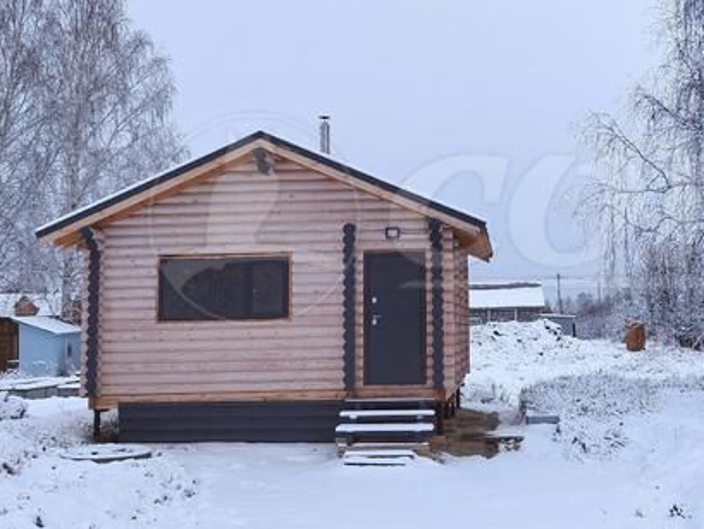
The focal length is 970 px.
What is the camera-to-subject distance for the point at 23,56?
27717 mm

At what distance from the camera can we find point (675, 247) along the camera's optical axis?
49.5 feet

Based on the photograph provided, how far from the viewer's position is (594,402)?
57.5ft

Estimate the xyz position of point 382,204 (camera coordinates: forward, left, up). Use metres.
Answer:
(14.00, -0.46, 0.87)

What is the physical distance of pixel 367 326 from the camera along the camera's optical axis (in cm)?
1401

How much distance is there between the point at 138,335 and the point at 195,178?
238 cm

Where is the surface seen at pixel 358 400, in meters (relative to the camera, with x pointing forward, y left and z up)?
(13.94, -0.12, -1.92)

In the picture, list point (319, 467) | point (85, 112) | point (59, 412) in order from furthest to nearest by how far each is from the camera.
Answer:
point (85, 112) → point (59, 412) → point (319, 467)

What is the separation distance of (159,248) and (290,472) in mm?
4028

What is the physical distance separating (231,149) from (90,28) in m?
16.3

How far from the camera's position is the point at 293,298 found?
1411 cm

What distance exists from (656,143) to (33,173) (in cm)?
1842

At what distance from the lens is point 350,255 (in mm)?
13960

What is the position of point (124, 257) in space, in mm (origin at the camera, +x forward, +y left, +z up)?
(14479, 3227, 115)

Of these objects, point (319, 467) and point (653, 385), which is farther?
point (653, 385)

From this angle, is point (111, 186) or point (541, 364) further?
point (541, 364)

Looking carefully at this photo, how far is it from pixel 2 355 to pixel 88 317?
2412cm

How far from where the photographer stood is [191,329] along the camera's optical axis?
14303mm

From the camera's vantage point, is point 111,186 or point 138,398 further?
point 111,186

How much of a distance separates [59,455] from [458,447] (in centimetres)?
512

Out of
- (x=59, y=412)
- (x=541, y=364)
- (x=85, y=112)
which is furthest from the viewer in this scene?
(x=541, y=364)

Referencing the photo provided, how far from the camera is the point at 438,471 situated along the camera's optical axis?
39.7ft

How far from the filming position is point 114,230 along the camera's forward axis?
14.5 metres
